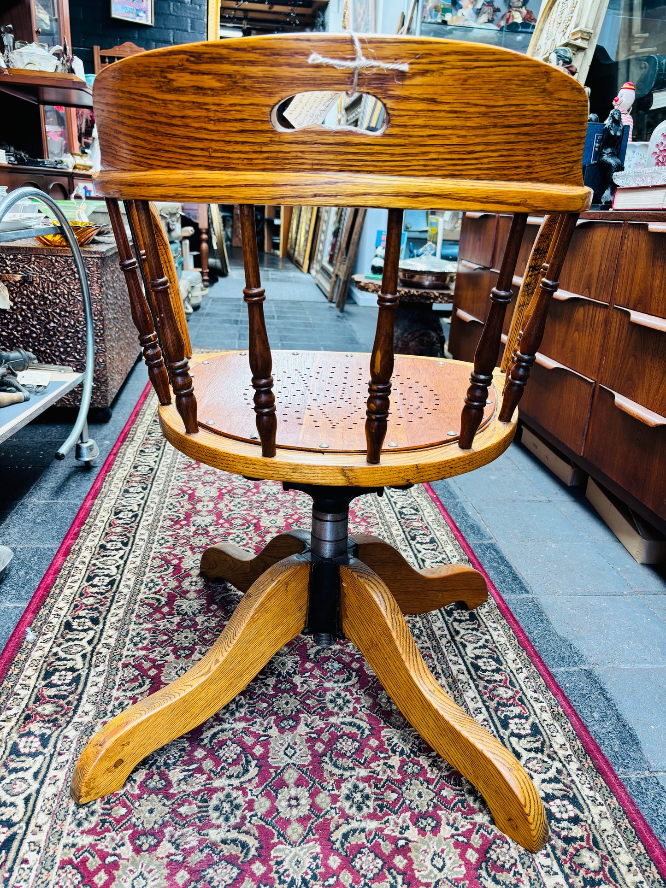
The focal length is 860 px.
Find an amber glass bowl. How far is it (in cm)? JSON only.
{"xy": [78, 232], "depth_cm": 253.7}
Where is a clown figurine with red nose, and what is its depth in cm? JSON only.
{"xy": [626, 105], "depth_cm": 236.7}
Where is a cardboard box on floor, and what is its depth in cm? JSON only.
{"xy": [552, 458], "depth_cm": 249.4}
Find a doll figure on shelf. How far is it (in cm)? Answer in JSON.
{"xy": [610, 157], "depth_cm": 233.2}
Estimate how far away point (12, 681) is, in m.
1.56
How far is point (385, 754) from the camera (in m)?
1.47
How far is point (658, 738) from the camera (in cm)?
153.3
